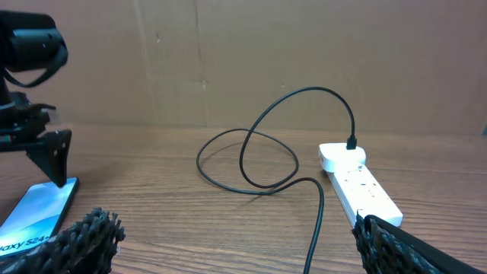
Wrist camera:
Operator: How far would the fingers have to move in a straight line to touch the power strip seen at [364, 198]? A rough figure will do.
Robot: around 31cm
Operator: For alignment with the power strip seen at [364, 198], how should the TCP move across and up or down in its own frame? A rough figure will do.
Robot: right by 17cm, down by 15cm
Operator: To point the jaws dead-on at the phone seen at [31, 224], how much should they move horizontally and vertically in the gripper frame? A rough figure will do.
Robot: left by 29cm, down by 18cm
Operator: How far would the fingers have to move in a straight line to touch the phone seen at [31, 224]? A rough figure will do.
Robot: around 39cm
